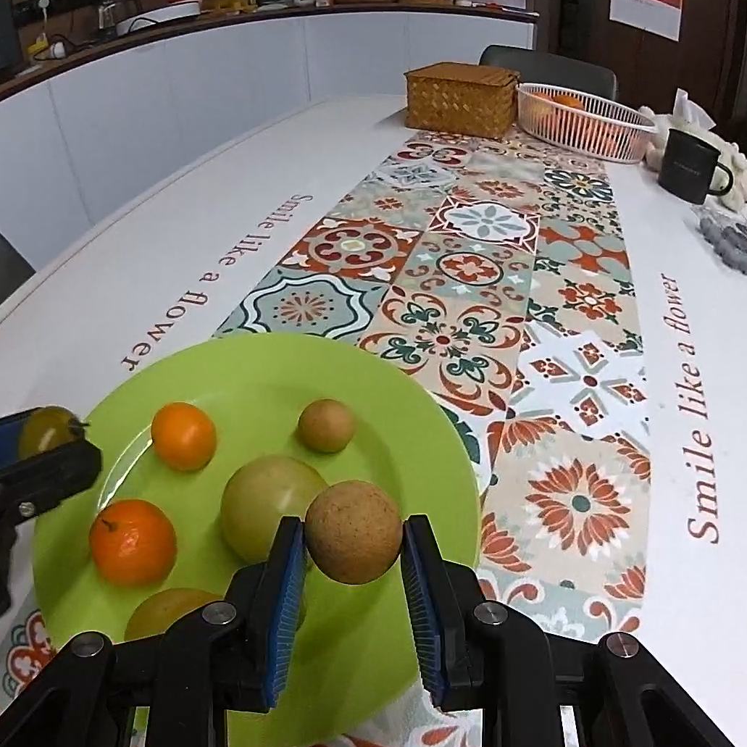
Length of the straight line joining the green plate at x=353, y=660 and the brown round fruit at x=353, y=519 in cm? A rough figure will do. Format: JSON
Answer:
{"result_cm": 8}
Check whether the width of the brown round fruit at x=353, y=519 is under 4 cm. Format: JSON
Answer:
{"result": true}
